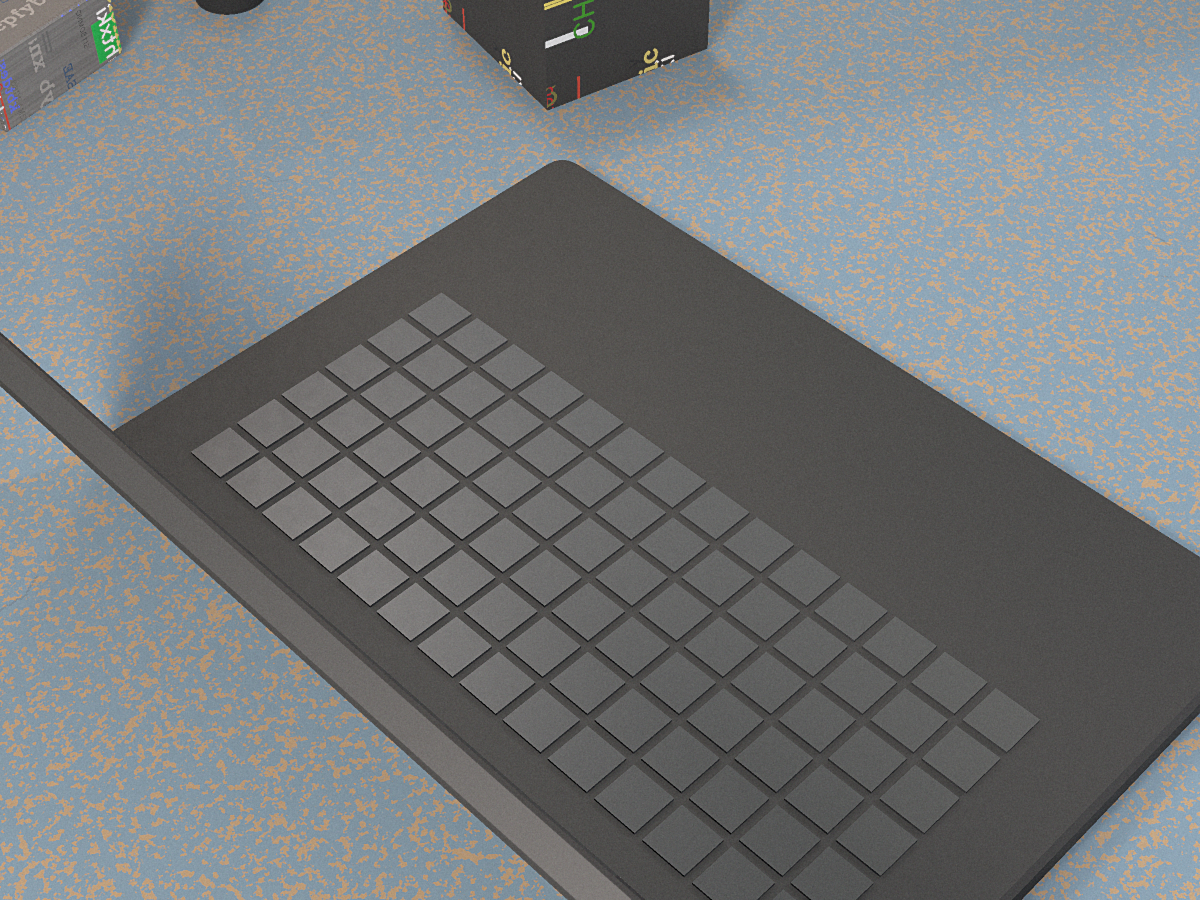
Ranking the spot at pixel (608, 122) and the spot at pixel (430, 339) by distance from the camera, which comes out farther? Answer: spot at pixel (608, 122)
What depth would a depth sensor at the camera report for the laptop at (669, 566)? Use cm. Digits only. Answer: 59.2
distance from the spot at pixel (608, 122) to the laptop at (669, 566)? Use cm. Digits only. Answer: 24.6
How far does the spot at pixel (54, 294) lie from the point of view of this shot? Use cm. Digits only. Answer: 70.0
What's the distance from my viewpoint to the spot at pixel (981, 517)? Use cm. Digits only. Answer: 60.7
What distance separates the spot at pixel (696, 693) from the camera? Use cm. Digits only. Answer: 55.9
